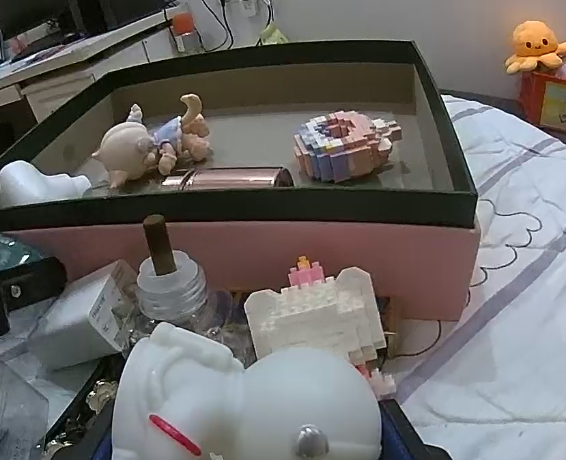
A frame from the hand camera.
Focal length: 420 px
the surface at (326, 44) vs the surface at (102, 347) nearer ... the surface at (102, 347)
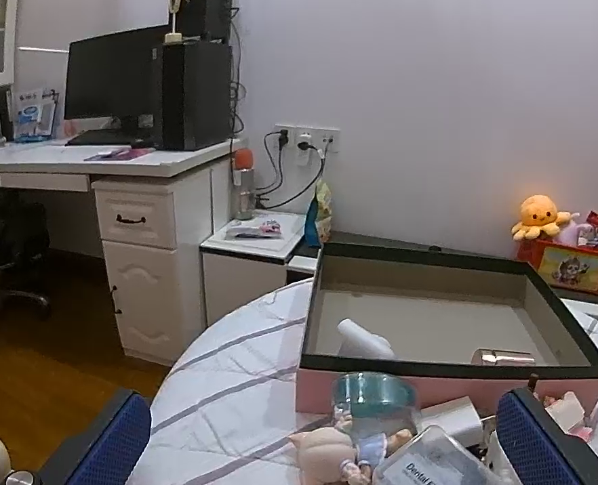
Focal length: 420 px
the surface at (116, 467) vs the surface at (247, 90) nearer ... the surface at (116, 467)
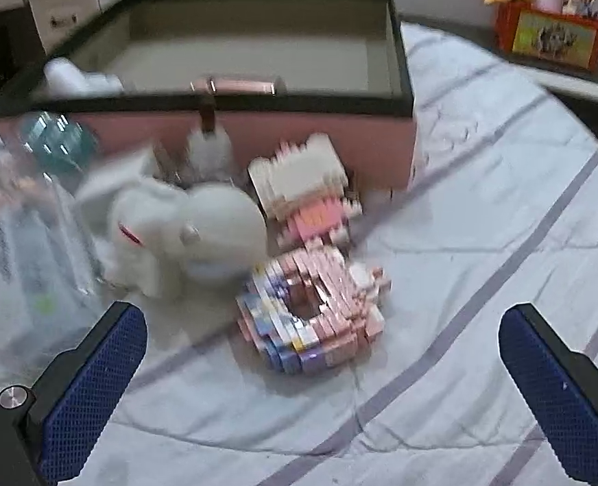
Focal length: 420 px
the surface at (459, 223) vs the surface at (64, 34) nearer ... the surface at (459, 223)
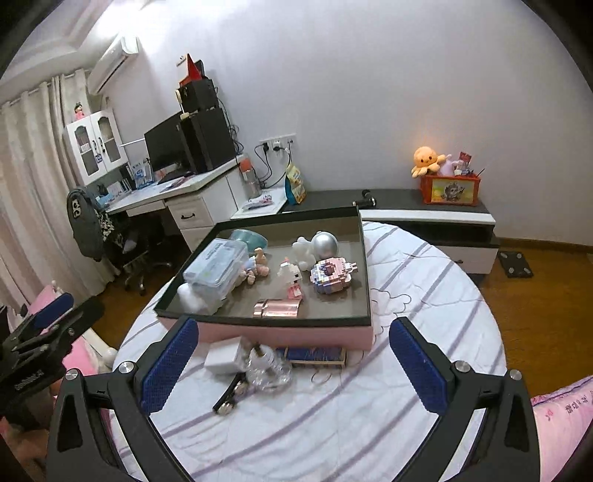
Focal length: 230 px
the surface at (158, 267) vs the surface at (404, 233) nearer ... the surface at (404, 233)
